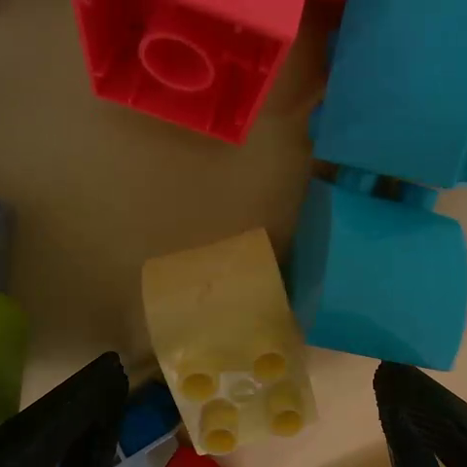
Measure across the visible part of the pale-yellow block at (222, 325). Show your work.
Physical size ~ 4.9 cm
Edge pixels: (200, 248), (255, 439)
Size in the image = sqrt((255 - 200)**2 + (439 - 248)**2) = 199 px
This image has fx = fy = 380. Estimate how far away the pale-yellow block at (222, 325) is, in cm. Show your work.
Depth = focal length * physical size / size in the image = 380 * 4.9 / 199 = 9.4 cm
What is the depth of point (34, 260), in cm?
9.7
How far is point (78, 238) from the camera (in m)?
0.096
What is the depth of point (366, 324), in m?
0.075
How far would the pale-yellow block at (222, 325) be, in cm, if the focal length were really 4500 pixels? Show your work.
Depth = focal length * physical size / size in the image = 4500 * 4.9 / 199 = 110.8 cm
